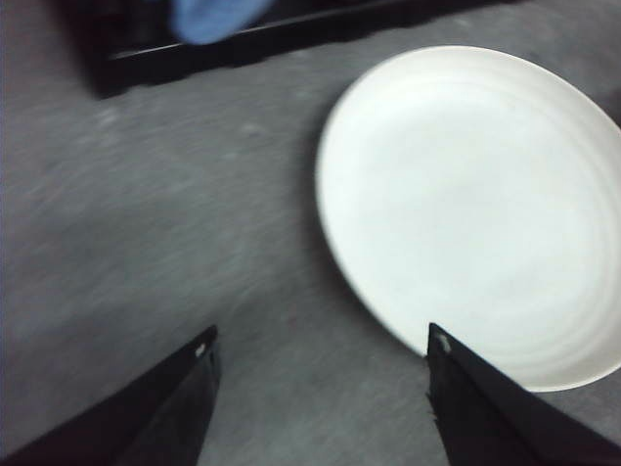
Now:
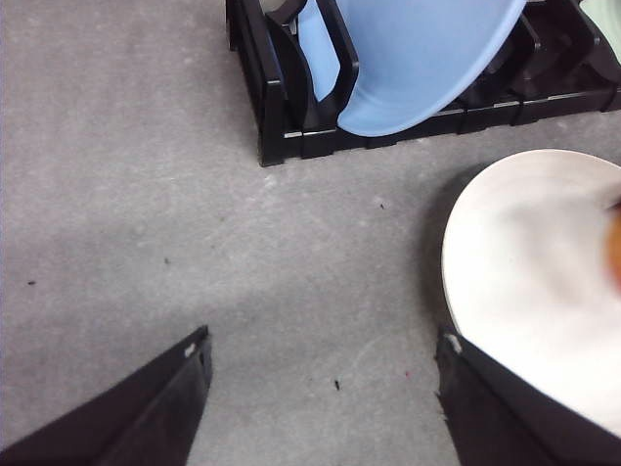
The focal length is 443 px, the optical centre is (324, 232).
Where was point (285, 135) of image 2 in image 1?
[113, 56]
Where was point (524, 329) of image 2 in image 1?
[422, 254]
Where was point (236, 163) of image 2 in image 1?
[63, 98]
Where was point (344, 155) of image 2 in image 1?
[201, 77]
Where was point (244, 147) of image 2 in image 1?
[74, 78]
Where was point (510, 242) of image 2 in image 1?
[404, 159]
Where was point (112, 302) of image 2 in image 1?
out of view
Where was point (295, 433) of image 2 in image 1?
hidden
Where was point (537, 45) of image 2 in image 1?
out of view
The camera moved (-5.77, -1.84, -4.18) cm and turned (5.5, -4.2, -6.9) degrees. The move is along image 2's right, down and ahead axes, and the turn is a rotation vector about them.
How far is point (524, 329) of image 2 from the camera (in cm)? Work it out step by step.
Match in image 1: (422, 254)
Lens distortion: small
Corrected for the turn = (422, 254) rotated by (-5.5, 4.2, 6.9) degrees = (452, 312)
Parallax in x = 452 − 524 = -72 px
Pixels from centre = 452 − 324 = 128 px
Depth = (focal length × move right − pixels from centre × move ahead) / parallax = (443 × (-5.77) − 128 × (-4.18)) / (-72) = (-2556.11 − (-535.04)) / (-72) = -2021.07 / (-72) = 28.1 cm
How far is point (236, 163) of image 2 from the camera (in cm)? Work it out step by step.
Match in image 1: (63, 98)
Lens distortion: small
Corrected for the turn = (63, 98) rotated by (-5.5, 4.2, 6.9) degrees = (125, 121)
Parallax in x = 125 − 236 = -111 px
Pixels from centre = 125 − 324 = -199 px
Depth = (focal length × move right − pixels from centre × move ahead) / parallax = (443 × (-5.77) − (-199) × (-4.18)) / (-111) = (-2556.11 − 831.82) / (-111) = -3387.93 / (-111) = 30.5 cm
